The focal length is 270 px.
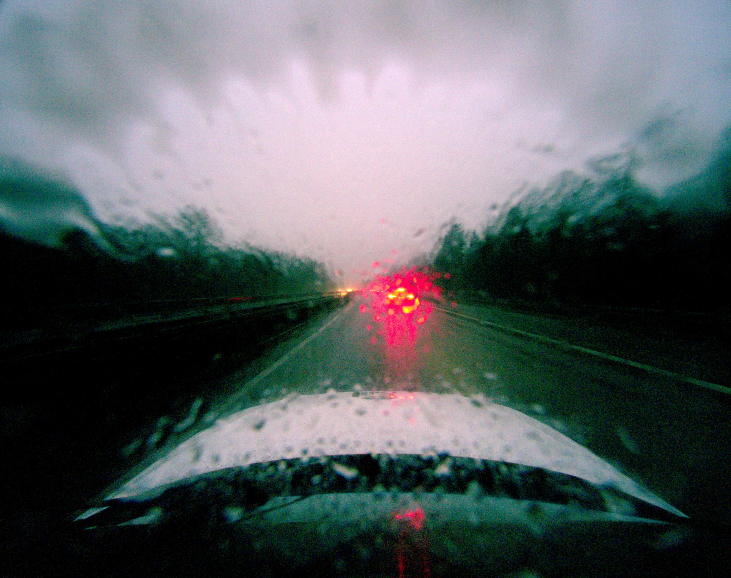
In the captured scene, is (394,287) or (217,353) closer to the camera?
(217,353)

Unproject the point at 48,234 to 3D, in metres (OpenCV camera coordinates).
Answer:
(-28.07, -4.59, 23.84)

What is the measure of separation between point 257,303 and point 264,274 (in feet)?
5.00

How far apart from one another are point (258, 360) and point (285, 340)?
2709mm

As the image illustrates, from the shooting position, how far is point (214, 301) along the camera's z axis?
7.08 m

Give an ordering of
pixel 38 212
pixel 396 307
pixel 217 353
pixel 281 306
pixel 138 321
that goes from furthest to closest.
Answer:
pixel 38 212, pixel 396 307, pixel 281 306, pixel 217 353, pixel 138 321

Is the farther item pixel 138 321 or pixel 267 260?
pixel 267 260

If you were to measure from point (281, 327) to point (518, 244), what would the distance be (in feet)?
156

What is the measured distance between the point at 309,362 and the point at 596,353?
669cm

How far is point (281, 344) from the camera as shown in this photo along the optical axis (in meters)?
8.09

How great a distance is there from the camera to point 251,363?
21.2 feet

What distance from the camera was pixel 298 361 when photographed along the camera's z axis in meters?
6.16

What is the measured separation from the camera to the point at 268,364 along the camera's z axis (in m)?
5.80

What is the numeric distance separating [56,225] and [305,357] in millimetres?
32308

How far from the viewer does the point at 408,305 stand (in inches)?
709

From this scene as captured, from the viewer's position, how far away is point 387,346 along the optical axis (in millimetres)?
7327

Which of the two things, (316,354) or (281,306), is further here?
(281,306)

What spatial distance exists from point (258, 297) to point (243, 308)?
75cm

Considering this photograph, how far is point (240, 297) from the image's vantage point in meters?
8.29

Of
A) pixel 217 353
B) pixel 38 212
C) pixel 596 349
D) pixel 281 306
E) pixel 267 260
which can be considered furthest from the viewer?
pixel 38 212

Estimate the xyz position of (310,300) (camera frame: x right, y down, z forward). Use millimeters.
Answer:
(-4051, 867, 18287)

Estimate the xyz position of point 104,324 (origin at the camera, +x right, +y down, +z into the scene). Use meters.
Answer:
(-4.04, 0.55, 4.15)

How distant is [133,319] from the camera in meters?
4.93
